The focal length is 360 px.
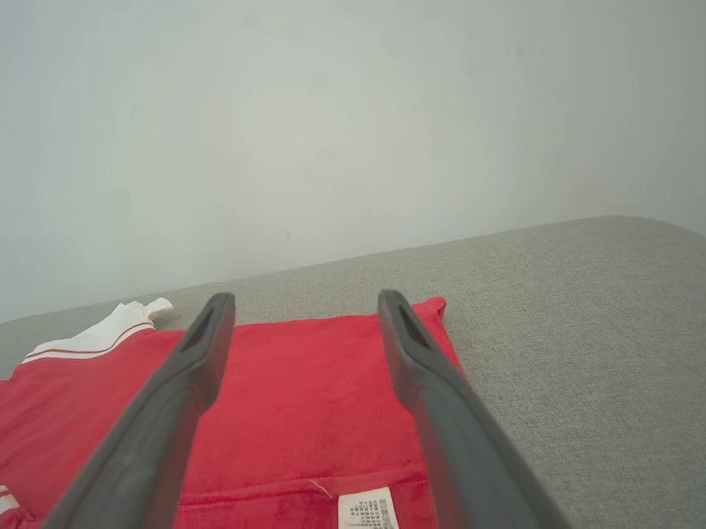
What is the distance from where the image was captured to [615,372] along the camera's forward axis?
0.229 meters

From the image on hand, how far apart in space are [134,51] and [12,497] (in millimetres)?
582

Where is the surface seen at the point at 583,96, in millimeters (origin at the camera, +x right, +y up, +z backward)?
(329, 239, -553)

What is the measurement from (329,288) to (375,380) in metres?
0.160

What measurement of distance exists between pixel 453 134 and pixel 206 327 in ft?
1.828

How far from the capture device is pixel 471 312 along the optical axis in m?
0.306

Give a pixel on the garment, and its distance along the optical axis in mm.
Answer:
(304, 397), 242 mm

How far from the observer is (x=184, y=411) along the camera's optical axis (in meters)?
0.069

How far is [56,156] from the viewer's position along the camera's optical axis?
1.886 ft

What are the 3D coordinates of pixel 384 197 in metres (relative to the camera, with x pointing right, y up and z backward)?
(0.051, 0.109, -0.605)

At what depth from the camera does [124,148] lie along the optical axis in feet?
1.877

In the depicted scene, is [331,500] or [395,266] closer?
[331,500]

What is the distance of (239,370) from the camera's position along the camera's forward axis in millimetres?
276

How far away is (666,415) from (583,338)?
0.070 metres

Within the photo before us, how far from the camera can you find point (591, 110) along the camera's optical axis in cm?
56.0

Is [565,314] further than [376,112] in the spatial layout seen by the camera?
No

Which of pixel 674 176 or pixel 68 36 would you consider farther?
pixel 674 176

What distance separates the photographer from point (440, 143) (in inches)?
22.66
